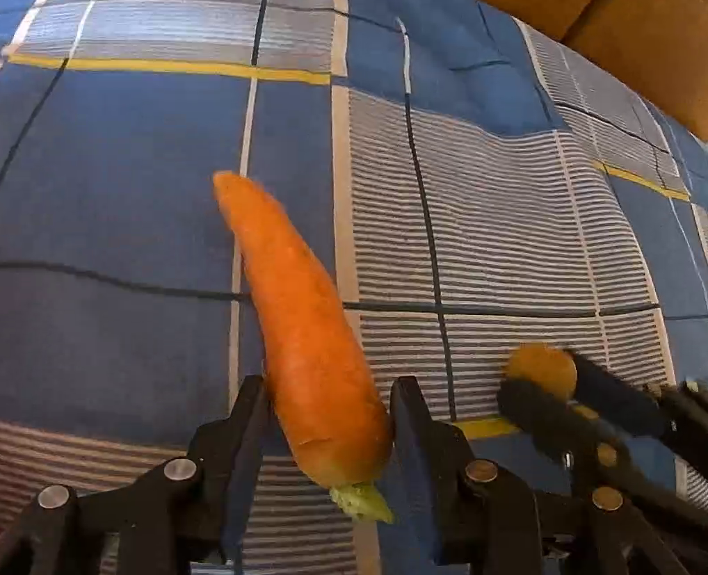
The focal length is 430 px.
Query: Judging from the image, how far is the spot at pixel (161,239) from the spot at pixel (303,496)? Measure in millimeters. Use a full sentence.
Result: The straight-line distance between the spot at pixel (161,239) and the spot at pixel (303,496) is 95 mm.
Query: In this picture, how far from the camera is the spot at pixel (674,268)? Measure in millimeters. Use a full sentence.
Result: In camera coordinates, the spot at pixel (674,268) has a depth of 243 mm.
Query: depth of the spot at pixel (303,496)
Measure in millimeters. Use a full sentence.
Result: From the viewpoint of this photo, the spot at pixel (303,496) is 117 mm away.
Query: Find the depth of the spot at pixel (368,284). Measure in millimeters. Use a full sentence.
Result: The camera is separated from the spot at pixel (368,284) by 156 mm.
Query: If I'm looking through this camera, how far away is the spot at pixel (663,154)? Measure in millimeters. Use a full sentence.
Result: The spot at pixel (663,154) has a depth from the camera of 301 mm.
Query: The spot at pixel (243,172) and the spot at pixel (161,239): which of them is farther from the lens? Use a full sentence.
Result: Of the pair the spot at pixel (243,172) and the spot at pixel (161,239), the one farther out is the spot at pixel (243,172).
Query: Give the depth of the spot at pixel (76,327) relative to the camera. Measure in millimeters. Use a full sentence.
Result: The range from the camera to the spot at pixel (76,327) is 111 mm.
